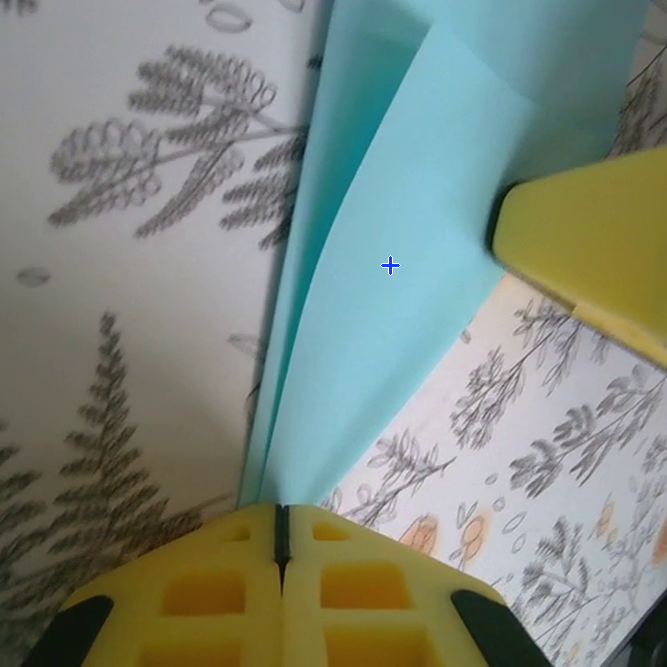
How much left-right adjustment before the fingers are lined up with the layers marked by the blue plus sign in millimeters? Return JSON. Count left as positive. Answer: {"left_mm": -19}
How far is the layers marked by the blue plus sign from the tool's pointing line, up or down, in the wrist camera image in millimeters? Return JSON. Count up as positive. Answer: {"up_mm": 41}
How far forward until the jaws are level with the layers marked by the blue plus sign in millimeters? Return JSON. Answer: {"value_mm": 21}
